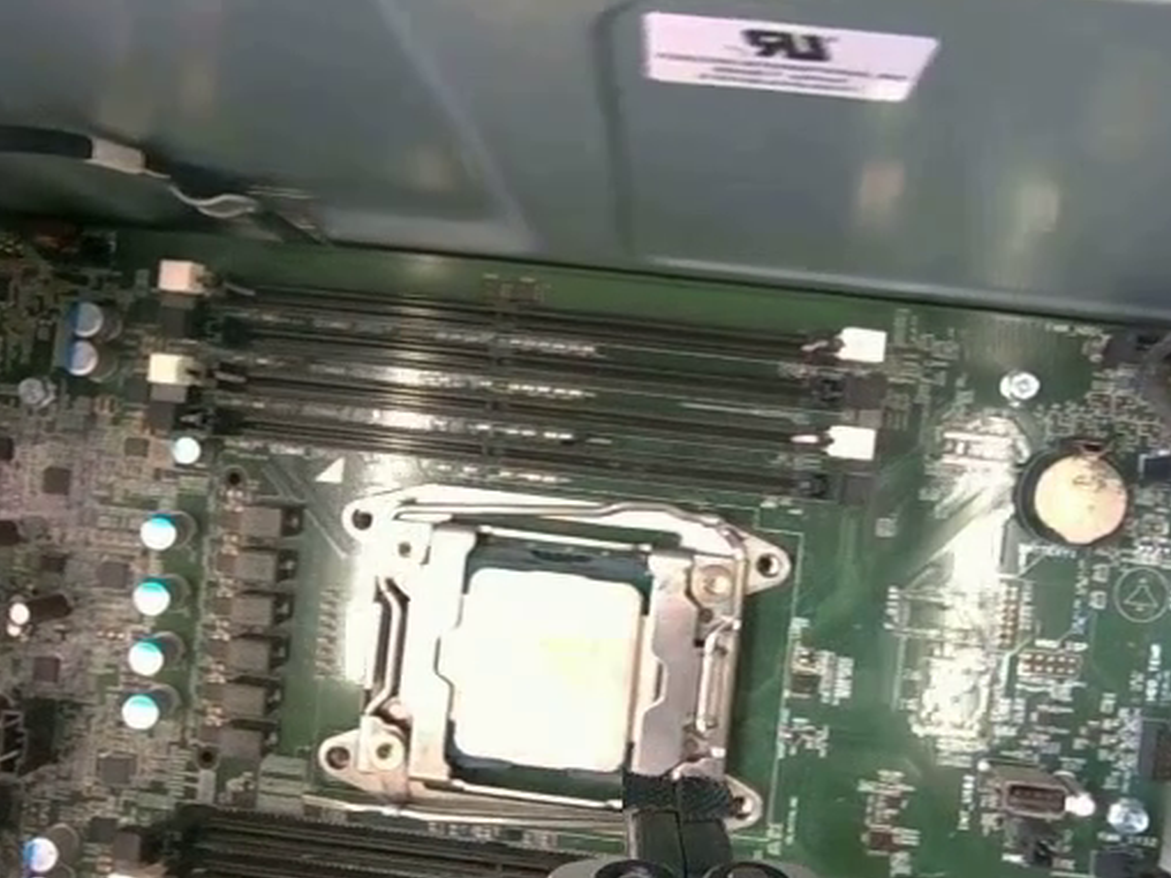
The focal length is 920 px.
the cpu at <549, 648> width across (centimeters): 4.4
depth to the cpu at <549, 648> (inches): 8.1
